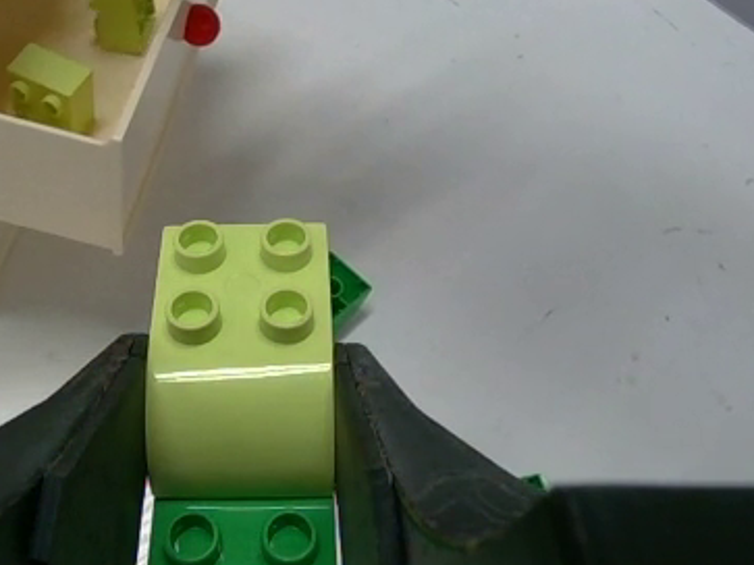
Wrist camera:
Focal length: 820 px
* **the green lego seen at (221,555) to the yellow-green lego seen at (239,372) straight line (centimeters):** 3.0
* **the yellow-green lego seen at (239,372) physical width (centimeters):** 3.1
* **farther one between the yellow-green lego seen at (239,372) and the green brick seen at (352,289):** green brick
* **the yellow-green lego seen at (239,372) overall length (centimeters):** 5.0
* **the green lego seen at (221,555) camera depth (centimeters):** 13.3
